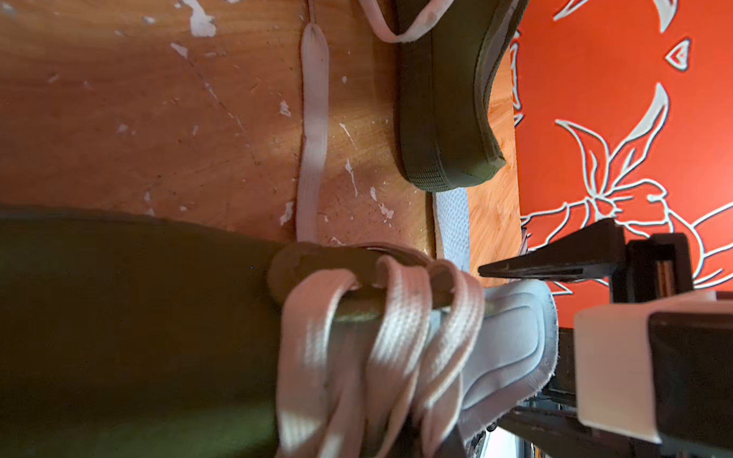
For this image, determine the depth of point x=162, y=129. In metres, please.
0.131 metres
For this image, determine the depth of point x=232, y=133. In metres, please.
0.152 metres
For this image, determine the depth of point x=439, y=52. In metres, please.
0.214 metres
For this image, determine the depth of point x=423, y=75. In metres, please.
0.225 metres
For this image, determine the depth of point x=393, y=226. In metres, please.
0.256 metres
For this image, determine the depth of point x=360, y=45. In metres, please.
0.219 metres
